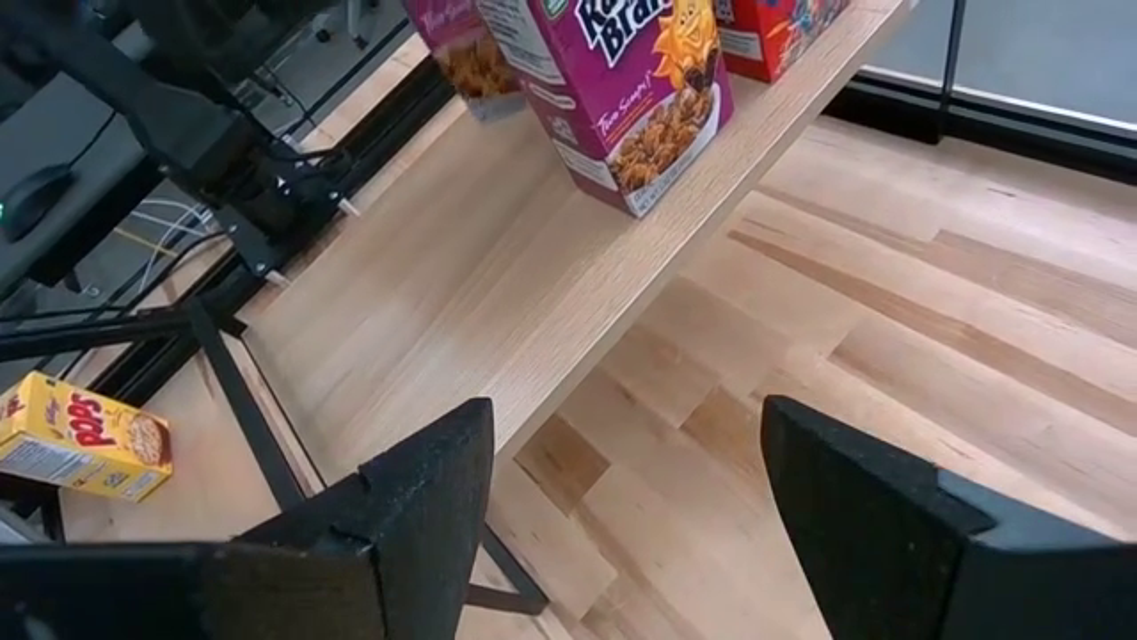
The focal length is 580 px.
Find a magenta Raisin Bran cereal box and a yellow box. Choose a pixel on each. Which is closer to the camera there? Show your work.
Magenta Raisin Bran cereal box: at (455, 36), depth ≈ 25.7 cm
Yellow box: at (84, 443), depth ≈ 48.0 cm
Compare the depths: 25.7 < 48.0
Answer: magenta Raisin Bran cereal box
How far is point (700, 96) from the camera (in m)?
0.250
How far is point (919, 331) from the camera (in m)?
0.339
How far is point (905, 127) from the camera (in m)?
0.408
